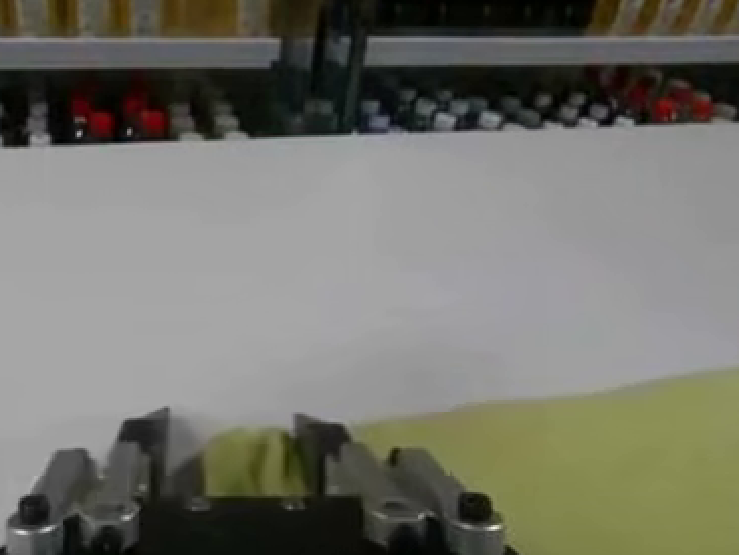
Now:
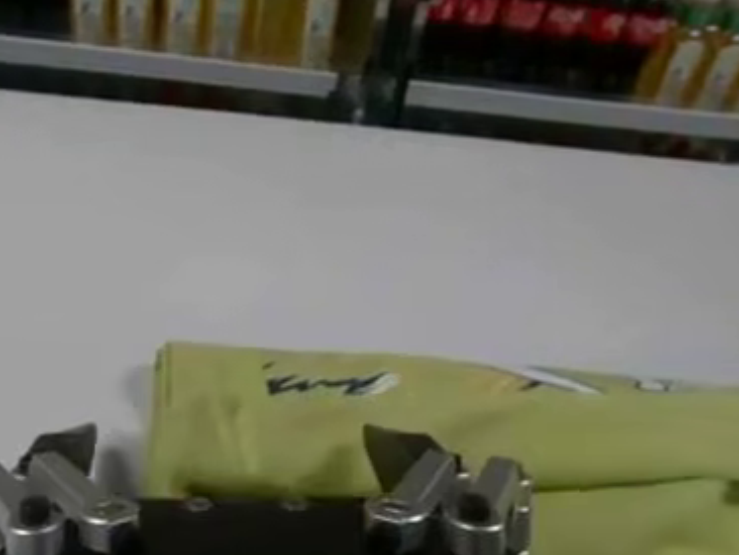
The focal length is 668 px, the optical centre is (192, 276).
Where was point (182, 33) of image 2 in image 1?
[94, 10]
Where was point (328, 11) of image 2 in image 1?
out of view
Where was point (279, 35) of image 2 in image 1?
[208, 1]
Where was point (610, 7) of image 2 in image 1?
out of view
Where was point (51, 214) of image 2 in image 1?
[21, 422]
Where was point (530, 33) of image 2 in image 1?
out of view
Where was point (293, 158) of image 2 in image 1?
[326, 212]
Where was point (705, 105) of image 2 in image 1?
[661, 30]
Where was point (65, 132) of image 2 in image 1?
out of view
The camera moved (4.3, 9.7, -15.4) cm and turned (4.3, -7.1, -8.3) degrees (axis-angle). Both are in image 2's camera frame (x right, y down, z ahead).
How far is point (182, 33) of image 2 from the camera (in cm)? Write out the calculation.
Match in image 1: (94, 10)
Lens distortion: small
With the camera's turn undone = (94, 10) rotated by (-4.3, 7.1, 8.3) degrees = (213, 63)
Shift in x = 213 - 182 = 31 px
Pixels from centre = 213 - 192 = 21 px
Depth = (focal length × move right - pixels from centre × move ahead) / shift = (668 × 4.3 - 21 × (-15.4)) / 31 = (2872.4 - (-323.4)) / 31 = 3195.8 / 31 = 103.1 cm
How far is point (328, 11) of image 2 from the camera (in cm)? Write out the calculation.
Match in image 1: out of view, so can't triangulate
Depth ≈ 104.3 cm
